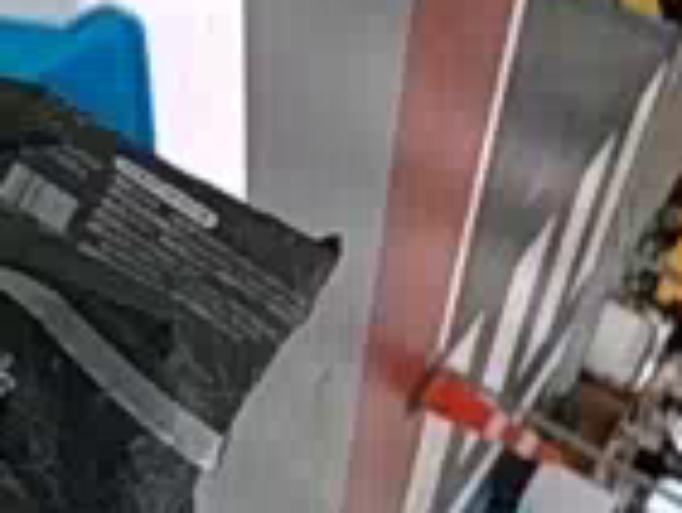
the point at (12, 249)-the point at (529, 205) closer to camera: the point at (12, 249)
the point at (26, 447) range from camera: 0.313 meters
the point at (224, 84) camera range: 0.706 meters
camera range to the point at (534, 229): 5.693 meters
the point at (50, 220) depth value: 0.309 meters
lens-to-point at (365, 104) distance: 3.014 meters
